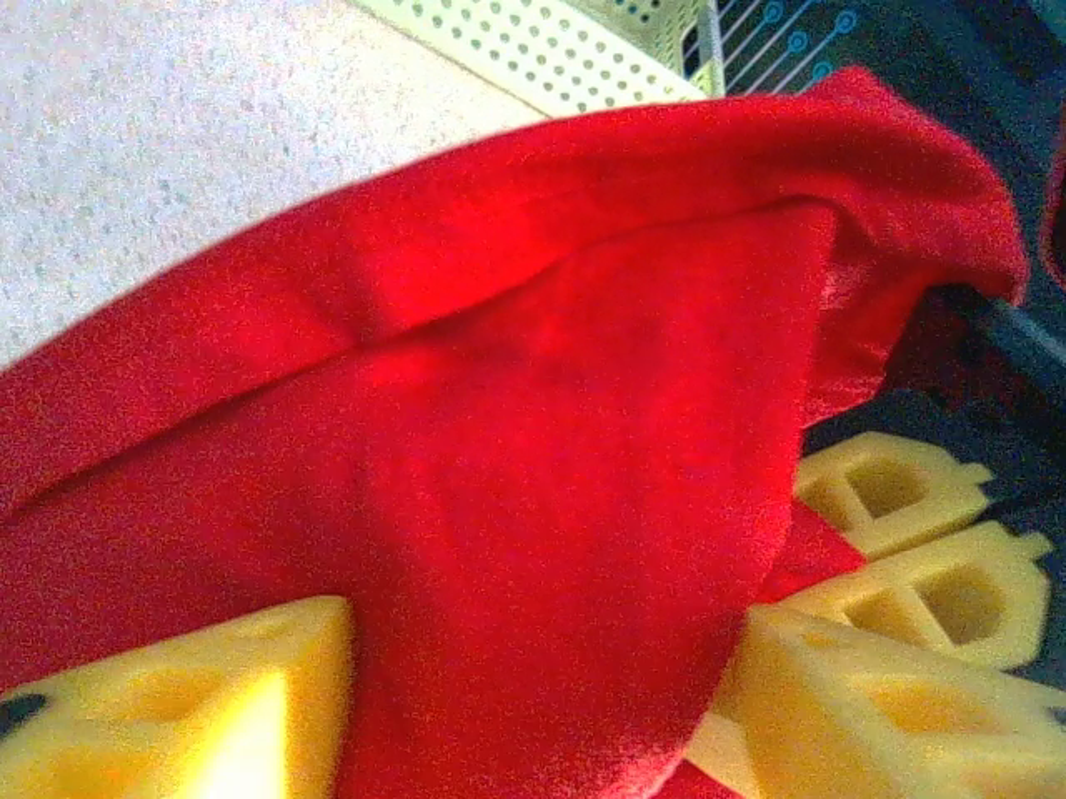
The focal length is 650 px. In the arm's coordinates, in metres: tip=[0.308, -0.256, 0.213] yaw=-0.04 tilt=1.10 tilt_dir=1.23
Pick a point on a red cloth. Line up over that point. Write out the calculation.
Red cloth: at (490, 395)
Spot straight below the gripper: (541, 636)
Error right in the image ~ -0.012 m
Error up in the image ~ 0.035 m
Image right, in the arm's axes = (cos(yaw), sin(yaw)) = (cos(-0.04), sin(-0.04)) = (0.999, -0.040)
Image up, in the arm's axes = (-sin(yaw), cos(yaw)) = (0.040, 0.999)
Move = error right * image right + error up * image up = -0.012 * (0.999, -0.040) + 0.035 * (0.040, 0.999) = (-0.011, 0.035) m
Goal = tip + move = (0.308, -0.256) + (-0.011, 0.035) = (0.297, -0.221) m
Distance to move = sqrt((-0.011)**2 + 0.035**2) = 0.037 m
Lined up to begin with (within 0.02 m)? 0.037 >= 0.02, so no
